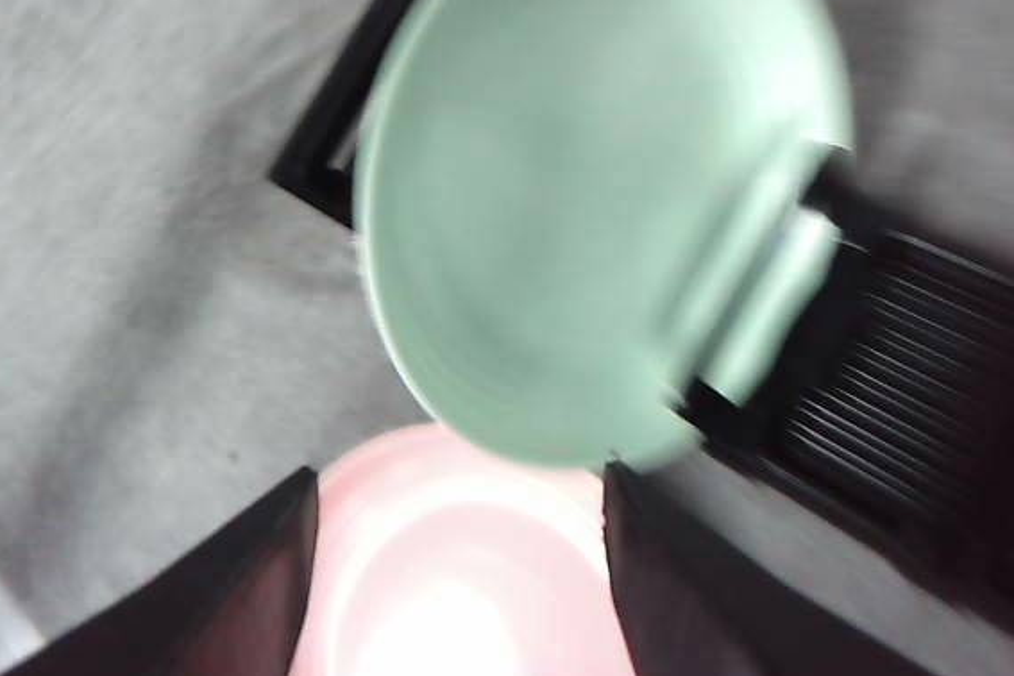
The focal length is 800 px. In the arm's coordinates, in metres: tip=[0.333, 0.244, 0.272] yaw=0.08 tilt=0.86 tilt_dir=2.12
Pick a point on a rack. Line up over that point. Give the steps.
Rack: pixel (909, 392)
Spot straight below the gripper: (728, 568)
Error right in the picture ≈ 0.073 m
Error up in the picture ≈ 0.059 m
Picture right, in the arm's axes = (cos(yaw), sin(yaw)) = (cos(0.08), sin(0.08)) = (0.997, 0.080)
Picture up, in the arm's axes = (-sin(yaw), cos(yaw)) = (-0.080, 0.997)
Move = error right × picture right + error up × picture up = 0.073 × (0.997, 0.080) + 0.059 × (-0.080, 0.997) = (0.068, 0.065) m
Target = tip + move = (0.333, 0.244) + (0.068, 0.065) = (0.401, 0.309) m
Length of the move = √(0.068² + 0.065²) = 0.094 m
Already lined up (within 0.02 m)? 0.094 ≥ 0.02, so no
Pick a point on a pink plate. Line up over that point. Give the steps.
Pink plate: pixel (460, 605)
Spot straight below the gripper: (728, 568)
Error right in the picture ≈ -0.113 m
Error up in the picture ≈ -0.015 m
Picture right, in the arm's axes = (cos(yaw), sin(yaw)) = (cos(0.08), sin(0.08)) = (0.997, 0.080)
Picture up, in the arm's axes = (-sin(yaw), cos(yaw)) = (-0.080, 0.997)
Move = error right × picture right + error up × picture up = -0.113 × (0.997, 0.080) + (-0.015) × (-0.080, 0.997) = (-0.111, -0.024) m
Target = tip + move = (0.333, 0.244) + (-0.111, -0.024) = (0.222, 0.220) m
Length of the move = √((-0.111)² + (-0.024)²) = 0.114 m
Already lined up (within 0.02 m)? 0.114 ≥ 0.02, so no
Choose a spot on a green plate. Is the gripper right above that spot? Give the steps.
Green plate: pixel (596, 156)
Spot straight below the gripper: (728, 568)
Error right in the picture ≈ -0.014 m
Error up in the picture ≈ 0.136 m
Picture right, in the arm's axes = (cos(yaw), sin(yaw)) = (cos(0.08), sin(0.08)) = (0.997, 0.080)
Picture up, in the arm's axes = (-sin(yaw), cos(yaw)) = (-0.080, 0.997)
Move = error right × picture right + error up × picture up = -0.014 × (0.997, 0.080) + 0.136 × (-0.080, 0.997) = (-0.025, 0.134) m
Target = tip + move = (0.333, 0.244) + (-0.025, 0.134) = (0.308, 0.378) m
Length of the move = √((-0.025)² + 0.134²) = 0.136 m
Lined up (within 0.02 m)? 0.136 ≥ 0.02, so no
